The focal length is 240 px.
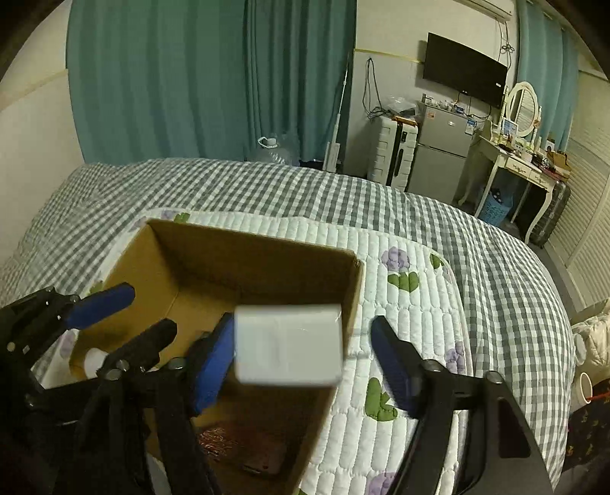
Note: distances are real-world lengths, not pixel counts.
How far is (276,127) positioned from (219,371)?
219.7cm

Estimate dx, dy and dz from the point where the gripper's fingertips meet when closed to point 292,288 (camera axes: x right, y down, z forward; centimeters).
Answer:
(-1.3, -0.5, 9.7)

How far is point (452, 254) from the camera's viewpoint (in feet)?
1.020

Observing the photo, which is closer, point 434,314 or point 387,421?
point 387,421

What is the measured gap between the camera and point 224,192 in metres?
0.403

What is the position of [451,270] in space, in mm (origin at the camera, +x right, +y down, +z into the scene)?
(212, 22, 292)

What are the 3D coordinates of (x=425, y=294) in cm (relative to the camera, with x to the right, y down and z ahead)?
(15.2, 4.9, 26.6)

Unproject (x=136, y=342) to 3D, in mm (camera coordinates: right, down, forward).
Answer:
(-87, 45, 92)

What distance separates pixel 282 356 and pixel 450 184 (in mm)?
1842

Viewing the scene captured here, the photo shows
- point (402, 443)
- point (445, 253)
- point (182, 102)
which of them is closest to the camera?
point (402, 443)

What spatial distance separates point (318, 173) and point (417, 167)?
4.397ft

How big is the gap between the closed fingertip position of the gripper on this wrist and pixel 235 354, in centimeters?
4.6

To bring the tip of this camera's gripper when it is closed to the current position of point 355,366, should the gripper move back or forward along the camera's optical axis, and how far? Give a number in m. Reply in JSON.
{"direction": "forward", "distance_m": 0.087}

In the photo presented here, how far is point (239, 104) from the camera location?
5.430 feet

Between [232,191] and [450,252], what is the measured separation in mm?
386

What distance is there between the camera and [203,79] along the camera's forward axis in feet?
3.655

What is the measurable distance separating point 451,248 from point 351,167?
1.839 metres

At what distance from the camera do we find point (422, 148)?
134.3 cm

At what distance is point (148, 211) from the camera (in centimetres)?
36.4

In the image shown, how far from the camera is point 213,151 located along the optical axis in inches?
58.88

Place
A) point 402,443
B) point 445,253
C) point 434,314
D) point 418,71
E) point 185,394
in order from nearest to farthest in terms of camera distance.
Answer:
point 185,394 < point 402,443 < point 434,314 < point 445,253 < point 418,71

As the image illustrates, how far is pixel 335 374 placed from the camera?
0.318 ft

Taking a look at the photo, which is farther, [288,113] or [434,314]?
[288,113]

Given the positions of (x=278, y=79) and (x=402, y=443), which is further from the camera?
(x=278, y=79)

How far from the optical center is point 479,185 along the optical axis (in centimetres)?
148.8

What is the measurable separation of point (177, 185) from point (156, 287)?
274mm

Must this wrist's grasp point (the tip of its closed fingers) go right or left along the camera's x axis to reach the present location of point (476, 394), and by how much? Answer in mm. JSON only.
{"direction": "right", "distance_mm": 57}
